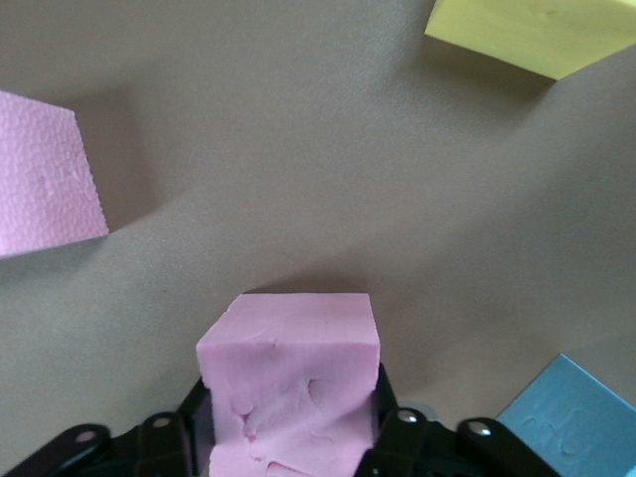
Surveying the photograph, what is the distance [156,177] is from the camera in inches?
7.11

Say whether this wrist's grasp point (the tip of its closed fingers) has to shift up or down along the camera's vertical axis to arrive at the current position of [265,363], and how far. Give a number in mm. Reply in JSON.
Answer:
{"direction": "up", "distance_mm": 18}

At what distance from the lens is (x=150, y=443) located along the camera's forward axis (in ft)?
0.335

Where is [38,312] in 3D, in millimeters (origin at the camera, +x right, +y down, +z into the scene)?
(-143, 37, 193)

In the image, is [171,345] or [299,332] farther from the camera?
[171,345]

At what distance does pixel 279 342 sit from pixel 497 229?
0.113 m

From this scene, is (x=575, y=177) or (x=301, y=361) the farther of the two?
(x=575, y=177)

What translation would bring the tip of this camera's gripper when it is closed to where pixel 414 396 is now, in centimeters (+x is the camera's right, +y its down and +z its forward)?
(5.8, 1.7, 2.6)

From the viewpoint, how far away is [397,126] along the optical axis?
0.172 metres

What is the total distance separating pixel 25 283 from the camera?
0.628ft

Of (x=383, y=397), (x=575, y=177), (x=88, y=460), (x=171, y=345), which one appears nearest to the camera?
(x=88, y=460)

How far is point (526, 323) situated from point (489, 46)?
0.412 ft

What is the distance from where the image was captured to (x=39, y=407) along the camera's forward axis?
0.201m

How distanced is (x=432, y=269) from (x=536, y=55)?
0.098 m

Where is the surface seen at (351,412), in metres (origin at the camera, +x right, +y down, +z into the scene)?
(0.011, 0.059, 0.130)

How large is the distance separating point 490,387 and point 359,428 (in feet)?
0.296

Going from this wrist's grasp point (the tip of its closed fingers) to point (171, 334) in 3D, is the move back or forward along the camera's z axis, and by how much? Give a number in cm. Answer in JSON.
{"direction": "forward", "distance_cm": 2.8}

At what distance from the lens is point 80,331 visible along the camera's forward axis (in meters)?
0.194

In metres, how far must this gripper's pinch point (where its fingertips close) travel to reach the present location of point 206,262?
0.069

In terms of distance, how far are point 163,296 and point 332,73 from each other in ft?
0.435

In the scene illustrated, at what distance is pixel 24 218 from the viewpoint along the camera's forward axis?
0.452 ft

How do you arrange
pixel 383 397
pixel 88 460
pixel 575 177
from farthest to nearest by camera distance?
pixel 575 177, pixel 383 397, pixel 88 460

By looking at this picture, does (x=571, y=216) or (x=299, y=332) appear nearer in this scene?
(x=299, y=332)

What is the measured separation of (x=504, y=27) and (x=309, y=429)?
0.160 meters

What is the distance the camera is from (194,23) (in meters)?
0.170

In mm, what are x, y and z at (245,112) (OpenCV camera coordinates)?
(-34, -58, 174)

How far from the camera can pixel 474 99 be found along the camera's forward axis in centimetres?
16.9
